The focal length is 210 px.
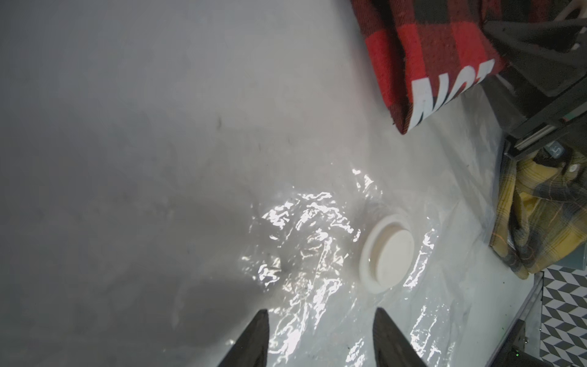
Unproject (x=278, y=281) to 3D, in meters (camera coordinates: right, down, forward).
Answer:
(-0.013, 0.048, 0.115)

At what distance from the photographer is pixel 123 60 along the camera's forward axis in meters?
0.074

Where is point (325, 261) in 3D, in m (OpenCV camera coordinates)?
(0.016, 0.044, 0.133)

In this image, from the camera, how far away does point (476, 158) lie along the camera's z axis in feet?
0.826

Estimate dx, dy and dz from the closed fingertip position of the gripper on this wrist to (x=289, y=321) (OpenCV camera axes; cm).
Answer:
(-0.7, 2.3, 2.6)

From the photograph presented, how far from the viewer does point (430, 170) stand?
0.640ft

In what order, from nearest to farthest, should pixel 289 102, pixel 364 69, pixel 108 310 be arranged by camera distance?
pixel 108 310
pixel 289 102
pixel 364 69

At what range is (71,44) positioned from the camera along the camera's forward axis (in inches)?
2.64

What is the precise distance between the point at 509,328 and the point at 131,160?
606mm

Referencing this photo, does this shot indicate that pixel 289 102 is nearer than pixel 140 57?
No

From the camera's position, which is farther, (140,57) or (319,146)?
(319,146)

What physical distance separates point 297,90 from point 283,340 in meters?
0.134

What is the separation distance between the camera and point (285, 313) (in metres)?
0.119

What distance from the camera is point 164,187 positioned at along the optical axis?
0.083m

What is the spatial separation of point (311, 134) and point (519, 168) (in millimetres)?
316

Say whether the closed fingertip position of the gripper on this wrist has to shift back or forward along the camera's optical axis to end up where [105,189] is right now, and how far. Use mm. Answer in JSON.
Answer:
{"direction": "back", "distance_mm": 21}

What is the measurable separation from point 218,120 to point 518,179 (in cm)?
37.3

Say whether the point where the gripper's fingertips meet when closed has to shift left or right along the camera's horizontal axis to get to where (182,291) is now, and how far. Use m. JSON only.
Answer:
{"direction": "left", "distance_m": 0.052}

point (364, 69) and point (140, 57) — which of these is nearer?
point (140, 57)

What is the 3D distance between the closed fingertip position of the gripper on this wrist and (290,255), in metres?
0.028

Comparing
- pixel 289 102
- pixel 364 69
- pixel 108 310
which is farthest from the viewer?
pixel 364 69

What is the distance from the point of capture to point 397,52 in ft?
0.406

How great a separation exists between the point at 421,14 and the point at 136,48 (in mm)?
143

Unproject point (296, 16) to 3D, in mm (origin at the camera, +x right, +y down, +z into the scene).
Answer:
(-3, -87, 110)

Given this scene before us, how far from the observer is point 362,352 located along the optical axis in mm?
161

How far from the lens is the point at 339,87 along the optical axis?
0.421 feet

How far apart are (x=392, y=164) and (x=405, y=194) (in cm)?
3.1
